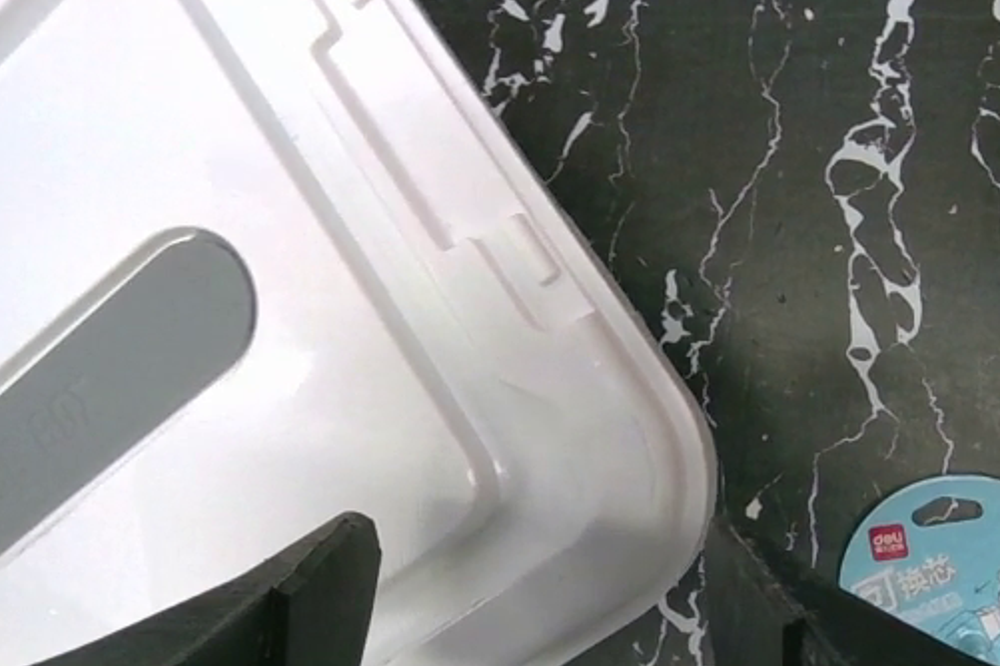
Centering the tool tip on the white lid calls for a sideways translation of 81 millimetres left.
